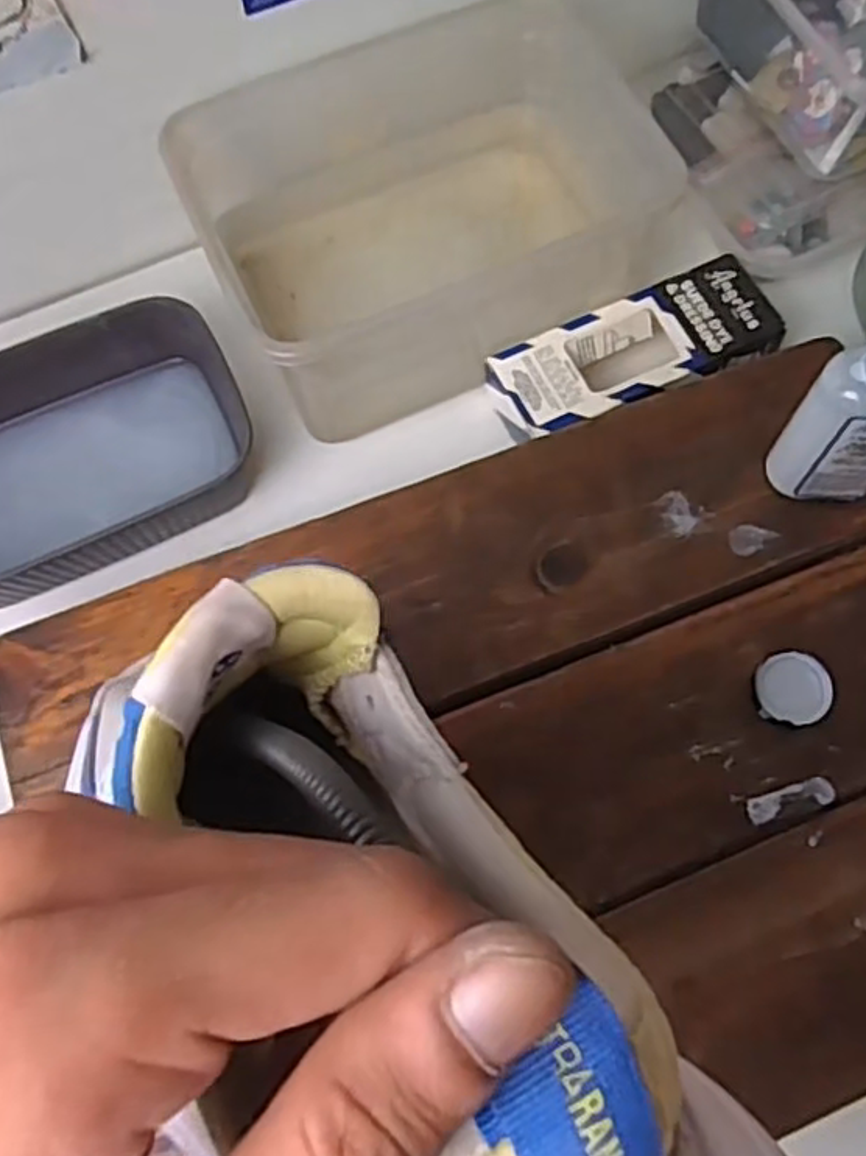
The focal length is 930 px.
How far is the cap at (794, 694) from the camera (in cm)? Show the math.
Edges: (752, 690), (835, 690)
Actual size ~ 3.3 cm
Size in the image = 835 - 752 = 83 px
Distance = focal length * actual size / size in the image = 930 * 3.3 / 83 = 37.0 cm
